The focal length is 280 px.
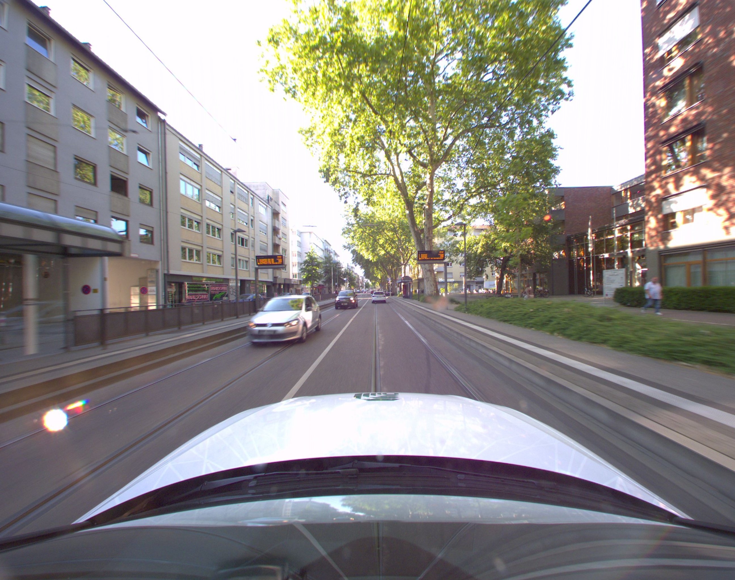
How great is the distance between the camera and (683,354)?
4314 mm

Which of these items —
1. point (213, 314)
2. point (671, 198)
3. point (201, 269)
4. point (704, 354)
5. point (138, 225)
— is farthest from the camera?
point (201, 269)

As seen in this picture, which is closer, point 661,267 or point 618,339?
point 618,339

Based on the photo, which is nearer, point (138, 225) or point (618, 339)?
point (618, 339)

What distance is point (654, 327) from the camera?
5.17m

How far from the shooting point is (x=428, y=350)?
6848 mm

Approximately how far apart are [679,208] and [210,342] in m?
22.8

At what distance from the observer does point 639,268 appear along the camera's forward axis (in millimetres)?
22674

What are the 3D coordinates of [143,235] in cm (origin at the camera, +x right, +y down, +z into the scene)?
(-1723, -395, 2069)

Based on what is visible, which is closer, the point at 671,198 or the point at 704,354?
the point at 704,354

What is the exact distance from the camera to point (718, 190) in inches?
511

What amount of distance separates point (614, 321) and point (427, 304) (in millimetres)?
15939

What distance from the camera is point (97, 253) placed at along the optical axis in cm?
653

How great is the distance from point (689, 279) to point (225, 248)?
36204 mm

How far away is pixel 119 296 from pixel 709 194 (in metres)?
36.6

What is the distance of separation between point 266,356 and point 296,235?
65.7m

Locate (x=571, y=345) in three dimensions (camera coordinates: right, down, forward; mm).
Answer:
(4028, 1141, 5572)

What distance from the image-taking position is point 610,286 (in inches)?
706

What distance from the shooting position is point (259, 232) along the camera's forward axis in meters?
38.9

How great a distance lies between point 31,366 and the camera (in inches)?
201

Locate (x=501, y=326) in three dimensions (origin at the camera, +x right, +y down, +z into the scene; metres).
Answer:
(3.98, 1.16, 8.47)

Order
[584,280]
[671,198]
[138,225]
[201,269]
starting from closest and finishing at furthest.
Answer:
[671,198] < [138,225] < [201,269] < [584,280]

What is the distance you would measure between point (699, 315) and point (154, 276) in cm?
3115
